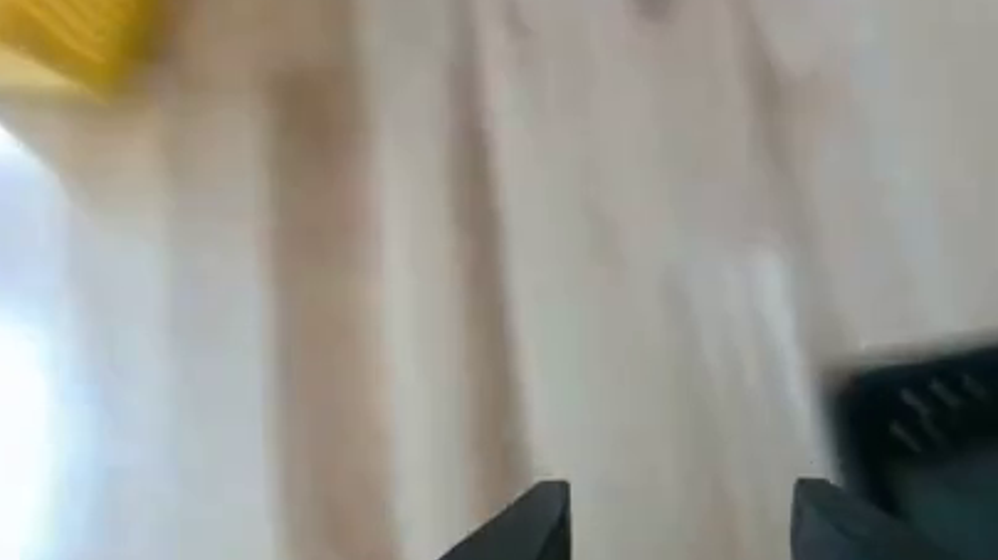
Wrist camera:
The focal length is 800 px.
> Where do I need to move, side to side and up and down, to be pointing at the yellow basket at (1, 8) (inches)? A rough figure will do. Say it as you would aloud.
left by nine inches; up by three inches
> Find the distance between the yellow basket at (1, 8) and the camera. I need it in inches. A rough figure will do. Say it as you would aloud.
eleven inches
